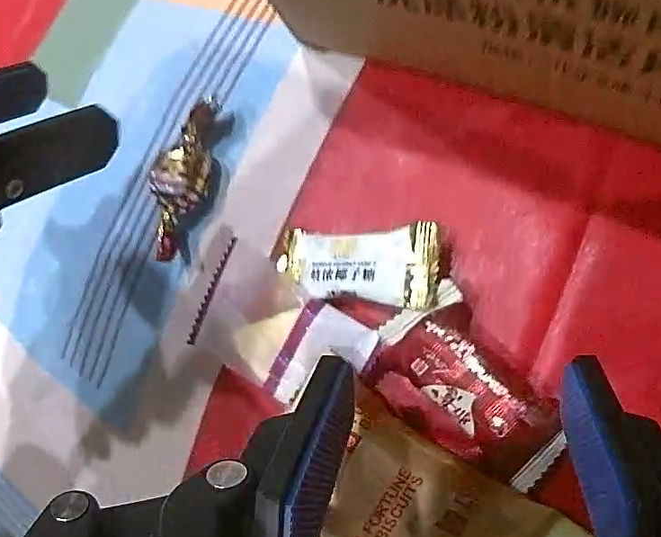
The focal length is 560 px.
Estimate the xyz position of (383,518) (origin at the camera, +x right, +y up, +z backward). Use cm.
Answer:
(1.1, -6.4, -13.2)

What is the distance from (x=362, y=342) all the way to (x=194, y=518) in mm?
99

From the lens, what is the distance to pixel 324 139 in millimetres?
199

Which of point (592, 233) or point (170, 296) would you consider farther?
point (170, 296)

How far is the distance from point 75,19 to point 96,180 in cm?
11.5

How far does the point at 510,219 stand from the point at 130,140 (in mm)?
167

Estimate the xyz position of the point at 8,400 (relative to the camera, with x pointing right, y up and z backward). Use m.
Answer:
(-0.164, -0.067, -0.238)

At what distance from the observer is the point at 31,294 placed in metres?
0.242

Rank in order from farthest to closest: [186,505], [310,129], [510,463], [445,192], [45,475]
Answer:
[45,475], [310,129], [445,192], [510,463], [186,505]

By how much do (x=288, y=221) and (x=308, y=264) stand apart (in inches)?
0.92

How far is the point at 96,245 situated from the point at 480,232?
0.163 meters

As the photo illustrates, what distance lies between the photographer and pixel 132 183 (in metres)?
0.229

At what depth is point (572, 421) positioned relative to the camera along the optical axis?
10.5 cm

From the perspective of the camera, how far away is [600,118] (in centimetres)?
15.3

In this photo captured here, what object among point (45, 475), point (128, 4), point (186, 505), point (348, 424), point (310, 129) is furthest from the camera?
point (128, 4)

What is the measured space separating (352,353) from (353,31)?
0.345ft

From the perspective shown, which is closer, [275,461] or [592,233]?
[275,461]

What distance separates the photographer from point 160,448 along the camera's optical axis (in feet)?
0.660

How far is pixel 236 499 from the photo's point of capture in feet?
0.264

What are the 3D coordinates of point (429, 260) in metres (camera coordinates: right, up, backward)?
(0.029, 0.002, -0.164)

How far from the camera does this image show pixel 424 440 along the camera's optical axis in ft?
0.481

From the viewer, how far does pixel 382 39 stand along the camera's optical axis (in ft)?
0.563

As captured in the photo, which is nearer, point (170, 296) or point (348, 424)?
point (348, 424)
